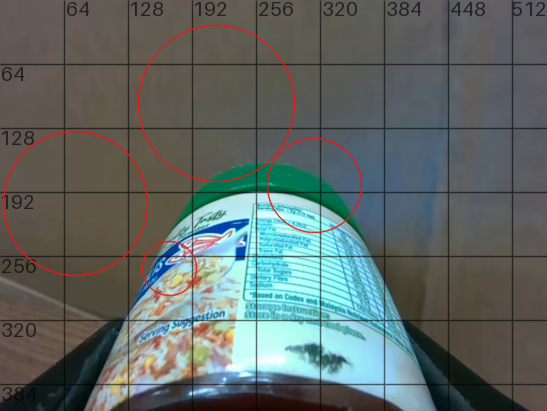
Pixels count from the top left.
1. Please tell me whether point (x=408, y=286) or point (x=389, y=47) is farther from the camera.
point (x=408, y=286)
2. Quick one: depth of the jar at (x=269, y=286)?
roughly 6.7 centimetres
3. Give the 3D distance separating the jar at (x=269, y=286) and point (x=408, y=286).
roughly 15.0 centimetres
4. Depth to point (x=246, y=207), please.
roughly 8.9 centimetres
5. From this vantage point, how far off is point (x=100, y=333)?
roughly 8.2 centimetres
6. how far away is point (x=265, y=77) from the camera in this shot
roughly 17.1 centimetres
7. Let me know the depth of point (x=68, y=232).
roughly 30.9 centimetres
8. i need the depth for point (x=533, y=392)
roughly 20.0 centimetres
